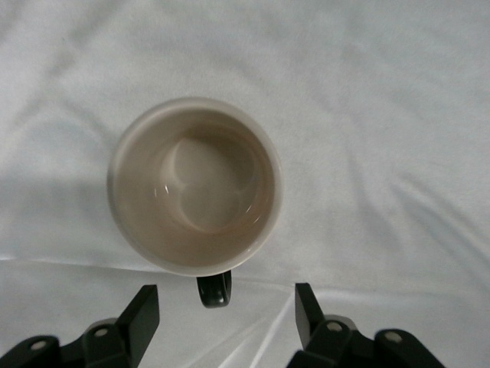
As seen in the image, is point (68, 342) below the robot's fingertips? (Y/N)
Y
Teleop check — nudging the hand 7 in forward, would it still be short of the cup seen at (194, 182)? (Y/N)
N
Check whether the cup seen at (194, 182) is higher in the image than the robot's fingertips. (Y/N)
Y
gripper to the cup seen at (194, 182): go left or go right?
left
